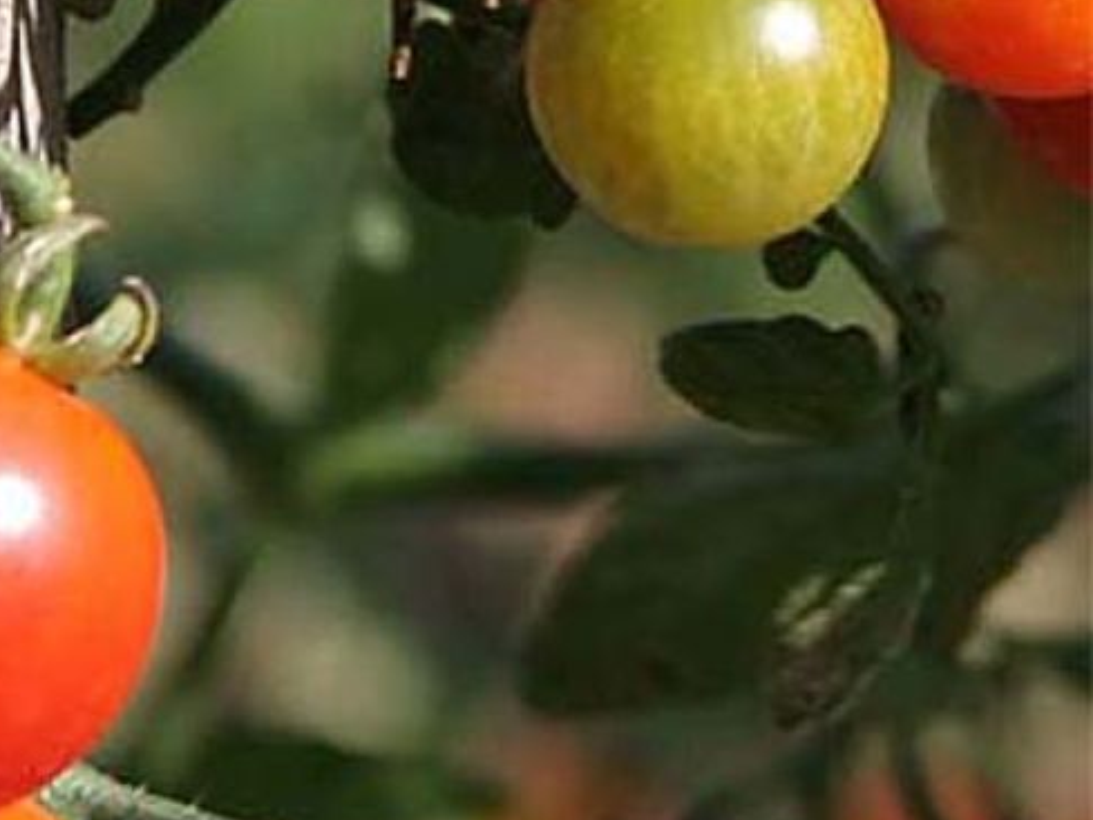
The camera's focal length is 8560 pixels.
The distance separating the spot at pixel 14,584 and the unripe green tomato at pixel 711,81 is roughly 9.3 centimetres.
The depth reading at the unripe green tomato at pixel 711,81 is 56.9 centimetres.
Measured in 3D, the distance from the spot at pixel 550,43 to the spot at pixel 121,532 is 9.3 centimetres.
